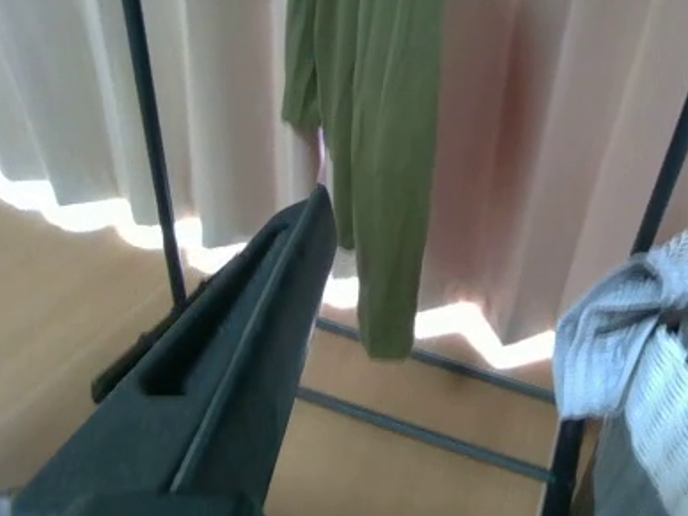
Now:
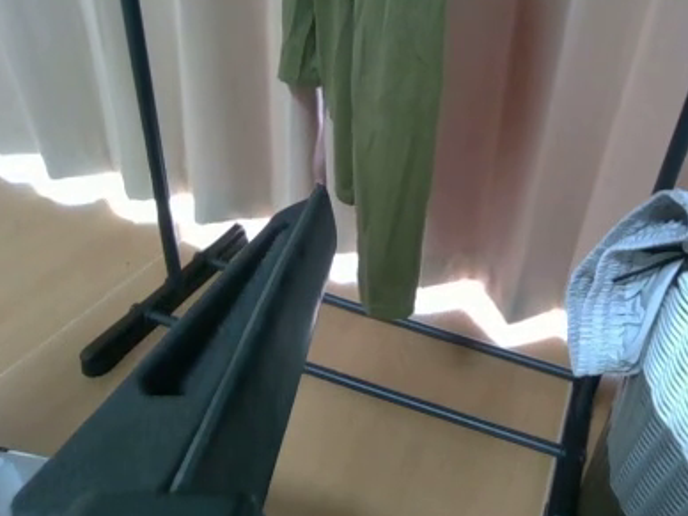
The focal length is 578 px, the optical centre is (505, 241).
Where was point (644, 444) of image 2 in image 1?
[625, 482]
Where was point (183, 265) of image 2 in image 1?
[189, 291]
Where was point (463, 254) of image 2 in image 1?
[460, 280]
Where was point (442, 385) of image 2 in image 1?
[438, 411]
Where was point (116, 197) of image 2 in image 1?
[123, 223]
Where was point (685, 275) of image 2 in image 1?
[661, 329]
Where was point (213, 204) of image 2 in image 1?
[220, 228]
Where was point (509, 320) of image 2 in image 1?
[505, 341]
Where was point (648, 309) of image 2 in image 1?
[627, 360]
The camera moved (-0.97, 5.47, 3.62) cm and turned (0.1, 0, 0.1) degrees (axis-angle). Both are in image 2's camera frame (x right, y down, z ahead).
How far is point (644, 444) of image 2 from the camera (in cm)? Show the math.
Match in image 1: (625, 482)
Lens distortion: small
Without the rotation = (625, 482) rotated by (-0.1, 0, -0.1) degrees = (626, 483)
Disparity in y = 483 - 444 = 39 px
Pixels from centre = 483 - 241 = 242 px
Depth = (focal length * move down - pixels from centre * move ahead) / disparity = (578 * 5.47 - 242 * 3.62) / 39 = (3161.66 - 876.04) / 39 = 2285.62 / 39 = 58.6 cm
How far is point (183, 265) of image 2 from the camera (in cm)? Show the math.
Match in image 1: (189, 291)
Lens distortion: small
Without the rotation = (189, 291) rotated by (-0.1, 0, -0.1) degrees = (189, 293)
Disparity in y = 293 - 265 = 28 px
Pixels from centre = 293 - 241 = 52 px
Depth = (focal length * move down - pixels from centre * move ahead) / disparity = (578 * 5.47 - 52 * 3.62) / 28 = (3161.66 - 188.24) / 28 = 2973.42 / 28 = 106.2 cm
